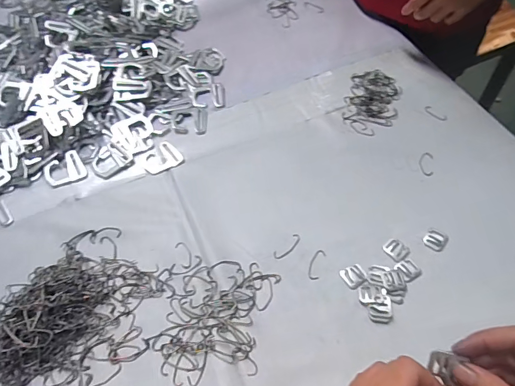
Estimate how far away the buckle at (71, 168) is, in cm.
52.5
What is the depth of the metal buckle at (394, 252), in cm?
44.5
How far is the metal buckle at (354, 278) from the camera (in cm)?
43.2
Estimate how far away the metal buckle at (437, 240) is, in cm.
45.2
